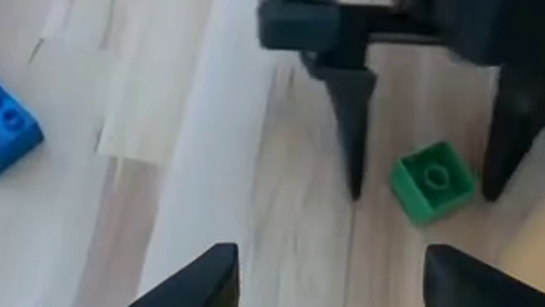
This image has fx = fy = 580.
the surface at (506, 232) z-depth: 31.1cm
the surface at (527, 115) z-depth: 27.1cm
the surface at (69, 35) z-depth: 32.5cm
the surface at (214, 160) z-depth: 30.5cm
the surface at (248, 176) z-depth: 30.3cm
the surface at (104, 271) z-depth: 27.0cm
